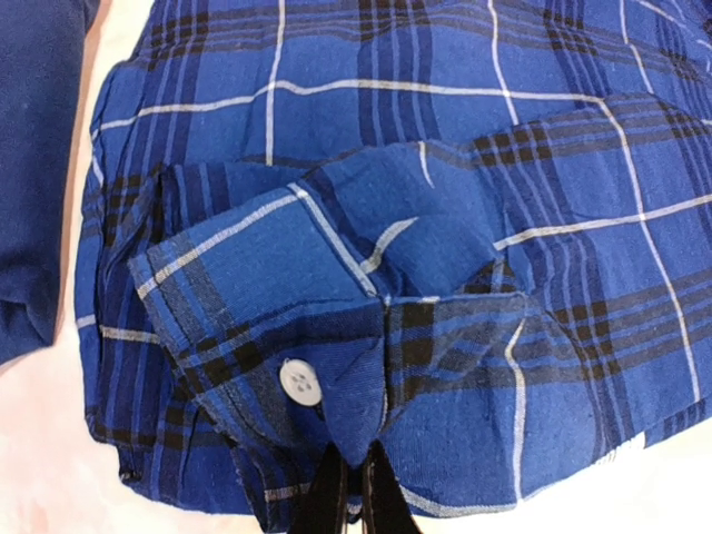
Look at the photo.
**Give a pixel on the pale button, and its distance along the optical axis in metres.**
<298, 382>, 0.091 metres

**depth check: the spot at pixel <477, 455> vs the spot at pixel <612, 475>, which is farther**
the spot at pixel <612, 475>

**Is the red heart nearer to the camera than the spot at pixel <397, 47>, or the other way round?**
can't see any red heart

